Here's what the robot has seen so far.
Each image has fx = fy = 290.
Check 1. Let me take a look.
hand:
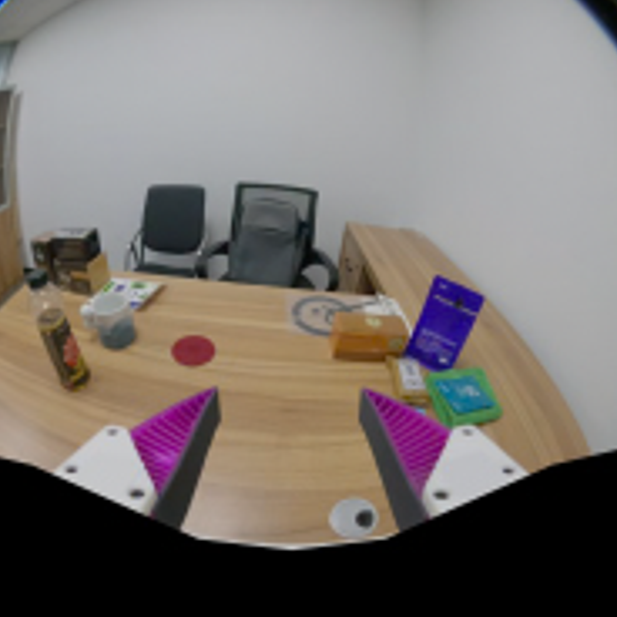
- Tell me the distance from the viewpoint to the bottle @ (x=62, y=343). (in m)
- 0.35 meters
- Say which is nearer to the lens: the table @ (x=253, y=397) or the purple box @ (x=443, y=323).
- the table
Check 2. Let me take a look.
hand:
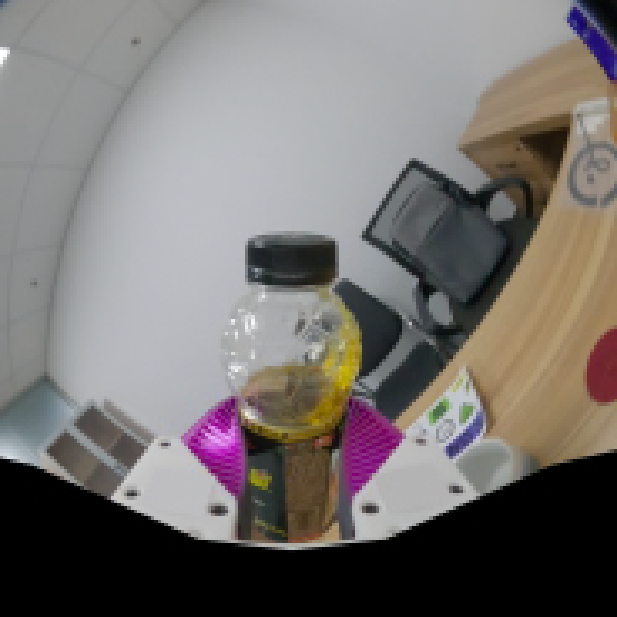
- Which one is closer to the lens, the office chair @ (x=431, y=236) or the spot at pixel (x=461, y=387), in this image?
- the spot at pixel (x=461, y=387)
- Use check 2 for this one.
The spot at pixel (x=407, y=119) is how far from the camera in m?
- 1.26 meters
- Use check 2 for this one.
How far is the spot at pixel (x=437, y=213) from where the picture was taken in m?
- 0.95 meters
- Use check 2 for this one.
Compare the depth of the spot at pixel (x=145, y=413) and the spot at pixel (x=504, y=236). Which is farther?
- the spot at pixel (x=145, y=413)
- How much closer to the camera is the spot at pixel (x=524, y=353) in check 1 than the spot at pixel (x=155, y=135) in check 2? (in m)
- 0.64 meters
